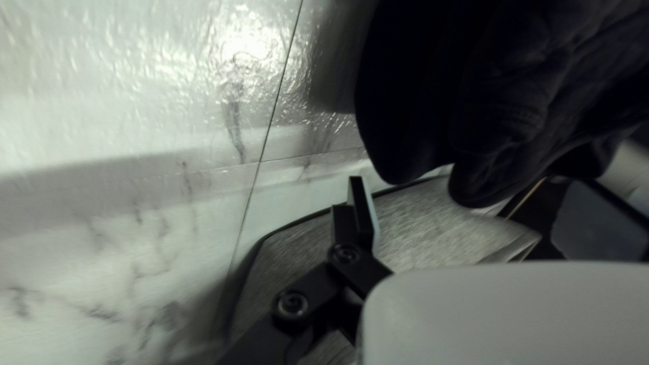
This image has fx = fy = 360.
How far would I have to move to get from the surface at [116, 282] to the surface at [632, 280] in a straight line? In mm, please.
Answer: ~262 millimeters.
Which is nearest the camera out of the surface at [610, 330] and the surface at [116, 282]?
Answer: The surface at [610, 330].
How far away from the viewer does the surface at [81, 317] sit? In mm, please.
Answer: ~241 millimeters.
